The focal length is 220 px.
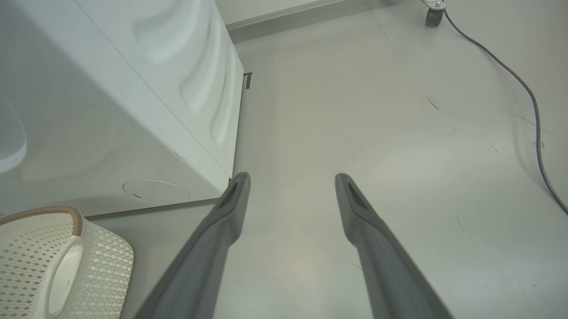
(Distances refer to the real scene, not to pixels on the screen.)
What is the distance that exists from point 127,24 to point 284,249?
0.388m

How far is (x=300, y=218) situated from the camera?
422 millimetres

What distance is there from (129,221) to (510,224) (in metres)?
0.738

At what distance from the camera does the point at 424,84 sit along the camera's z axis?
532 mm

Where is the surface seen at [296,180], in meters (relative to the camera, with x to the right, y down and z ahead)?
(0.029, 0.011, 0.468)

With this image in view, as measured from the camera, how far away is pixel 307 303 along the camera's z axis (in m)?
0.344

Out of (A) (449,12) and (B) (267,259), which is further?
(A) (449,12)

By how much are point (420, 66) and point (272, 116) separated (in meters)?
0.409

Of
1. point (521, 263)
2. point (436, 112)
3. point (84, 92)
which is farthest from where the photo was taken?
point (436, 112)

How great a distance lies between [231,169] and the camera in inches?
19.13

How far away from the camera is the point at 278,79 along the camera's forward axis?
0.669 m

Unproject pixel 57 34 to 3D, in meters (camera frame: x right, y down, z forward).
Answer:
(-0.190, -0.119, 0.176)

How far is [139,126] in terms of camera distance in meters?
0.266

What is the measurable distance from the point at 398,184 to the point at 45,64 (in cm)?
50.6

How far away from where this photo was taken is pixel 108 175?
0.350 meters

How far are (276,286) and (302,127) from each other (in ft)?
1.180

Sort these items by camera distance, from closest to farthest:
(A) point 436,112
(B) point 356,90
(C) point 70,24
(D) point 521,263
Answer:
(C) point 70,24 < (D) point 521,263 < (A) point 436,112 < (B) point 356,90

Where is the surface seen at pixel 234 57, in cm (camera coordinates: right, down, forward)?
(-13.3, -32.9, 61.3)

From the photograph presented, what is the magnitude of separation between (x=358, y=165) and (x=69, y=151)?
47.7 cm

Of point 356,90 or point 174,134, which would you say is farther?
point 356,90

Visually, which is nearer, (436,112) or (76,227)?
(76,227)

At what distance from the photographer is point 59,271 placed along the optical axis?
0.297m

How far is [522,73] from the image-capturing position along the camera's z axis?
0.484 meters
